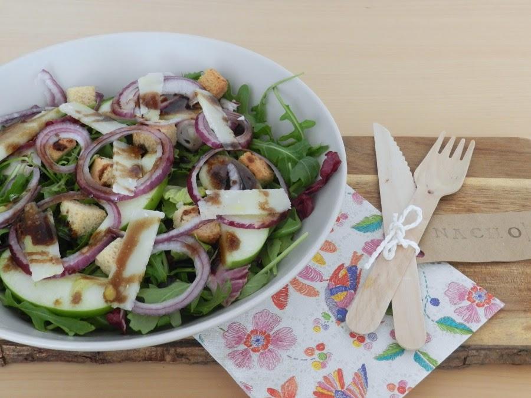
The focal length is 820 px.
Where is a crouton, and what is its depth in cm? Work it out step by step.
Position in the image: (82, 217)
Endpoints: (60, 209), (100, 223)
Apparent span = sqrt((100 - 60)^2 + (223 - 209)^2) = 42 px
True span: about 2.6 cm
Distance = focal length * true span / apparent span = 820 * 2.6 / 42 = 50.8 cm
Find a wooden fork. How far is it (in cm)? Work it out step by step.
Position in the image: (426, 198)
Endpoints: (357, 332), (461, 140)
Apparent span = sqrt((461 - 357)^2 + (332 - 140)^2) = 218 px
True span: about 15.7 cm
Distance = focal length * true span / apparent span = 820 * 15.7 / 218 = 59.1 cm
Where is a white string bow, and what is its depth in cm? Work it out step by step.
Position in the image: (396, 236)
Endpoints: (367, 269), (420, 208)
Apparent span = sqrt((420 - 367)^2 + (269 - 208)^2) = 81 px
True span: about 5.7 cm
Distance = focal length * true span / apparent span = 820 * 5.7 / 81 = 57.7 cm
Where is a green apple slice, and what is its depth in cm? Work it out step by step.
Position in the image: (241, 245)
Endpoints: (220, 255), (268, 232)
Apparent span = sqrt((268 - 220)^2 + (255 - 232)^2) = 53 px
True span: about 3.3 cm
Distance = focal length * true span / apparent span = 820 * 3.3 / 53 = 51.1 cm
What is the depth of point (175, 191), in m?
0.532
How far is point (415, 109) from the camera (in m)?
0.749
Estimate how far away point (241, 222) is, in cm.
50.8
